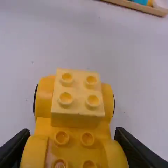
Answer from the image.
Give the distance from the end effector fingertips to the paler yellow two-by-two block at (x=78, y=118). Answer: 0.018 m.
